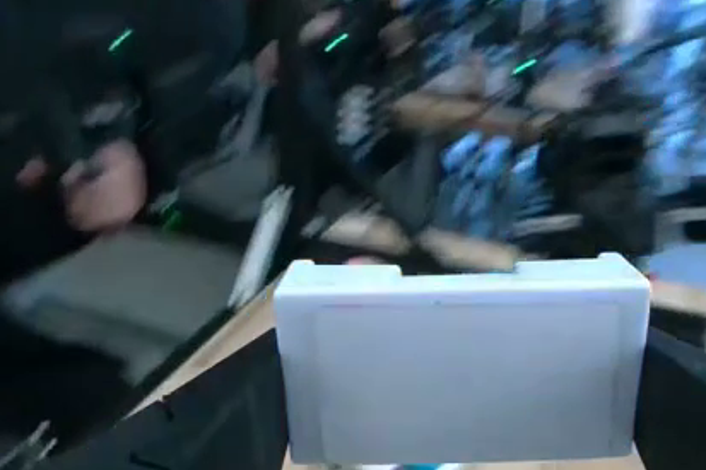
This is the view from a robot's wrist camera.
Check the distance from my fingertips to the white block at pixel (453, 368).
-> 1.2 cm
